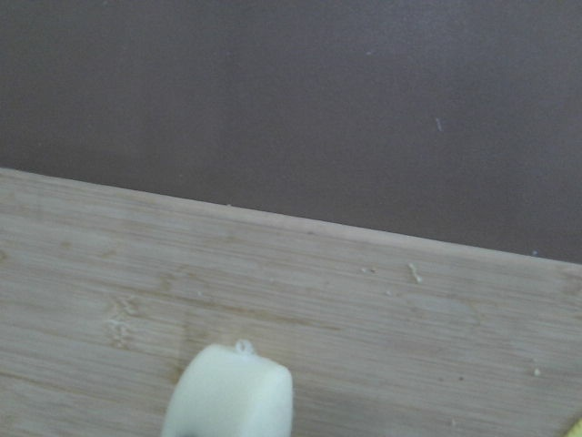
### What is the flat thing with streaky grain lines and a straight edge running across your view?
A wooden board

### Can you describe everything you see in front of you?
A light wooden board with a few small crumbs or scraps on it fills the lower part of the view, next to a plain dark grey-brown surface. A smooth, rounded off-white object with a small nub at its tip comes in from the bottom edge. A bit of something yellow shows in the bottom right corner.

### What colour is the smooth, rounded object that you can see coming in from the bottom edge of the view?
It is off-white.

### I need to know if the spot at pixel x=374, y=339 is closer than 2.6 inches to the camera. Reply YES or NO.
NO

